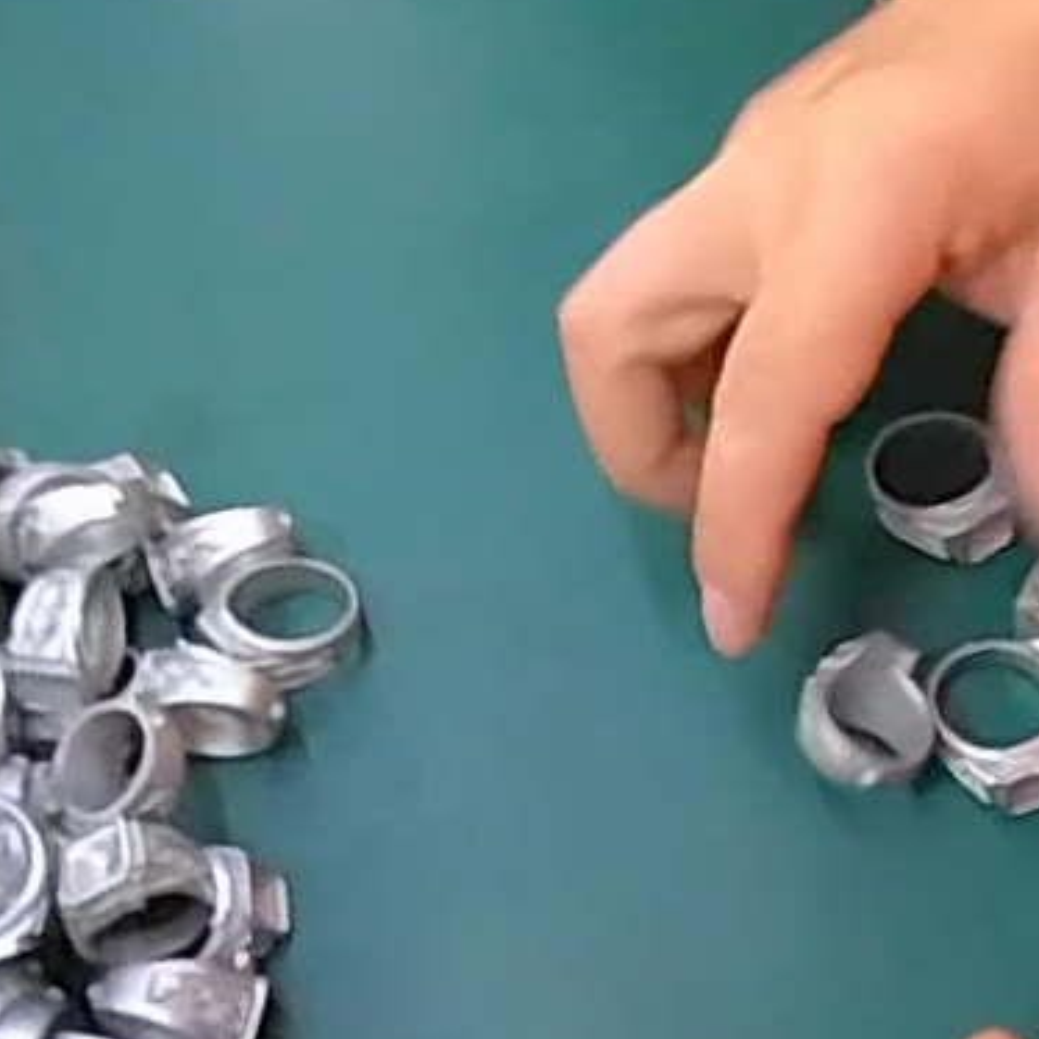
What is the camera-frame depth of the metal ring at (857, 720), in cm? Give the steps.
Edge pixels: (865, 633), (865, 790)
Real size parallel to the image plane ≈ 2.7 cm
Apparent size = 790 − 633 = 157 px
Focal length ≈ 1690 px
Distance from the camera = focal length × real size / apparent size = 1690 × 2.7 / 157 = 29.1 cm
